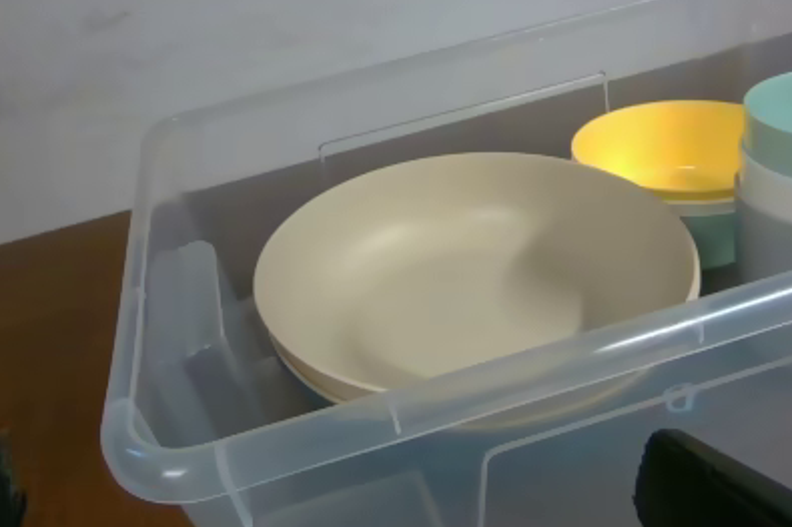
[request] Do you see a cream bowl anywhere? Reply YES or NO.
[reply] YES.
